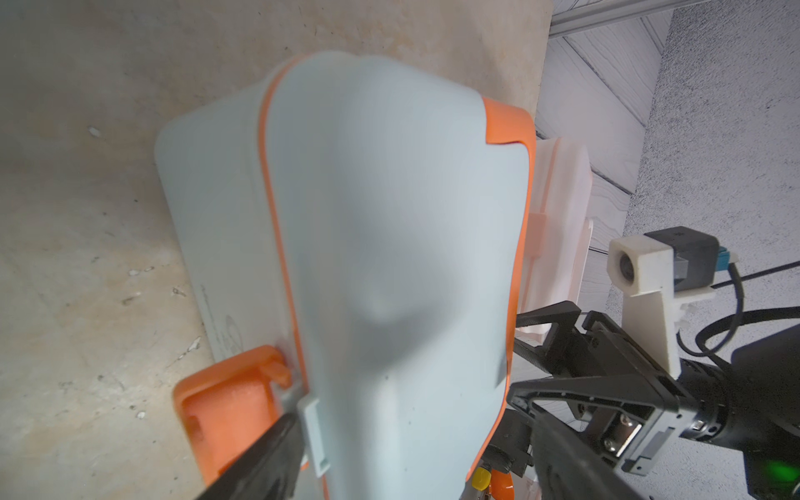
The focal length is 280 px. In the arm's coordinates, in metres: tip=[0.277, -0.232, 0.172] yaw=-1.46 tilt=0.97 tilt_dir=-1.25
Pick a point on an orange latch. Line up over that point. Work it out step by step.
Orange latch: at (224, 402)
Where the gripper would land: (400, 417)
Gap right in the picture ≈ -0.036 m
Gap up in the picture ≈ 0.010 m
Picture right, in the arm's axes = (cos(yaw), sin(yaw)) = (cos(-1.46), sin(-1.46)) = (0.111, -0.994)
Picture up, in the arm's axes = (-sin(yaw), cos(yaw)) = (0.994, 0.111)
Move = gap right × picture right + gap up × picture up = -0.036 × (0.111, -0.994) + 0.010 × (0.994, 0.111) = (0.006, 0.037) m
Target = tip + move = (0.277, -0.232) + (0.006, 0.037) = (0.283, -0.195) m
Distance to move = √(0.006² + 0.037²) = 0.037 m
Lined up to begin with (within 0.02 m)? 0.037 ≥ 0.02, so no
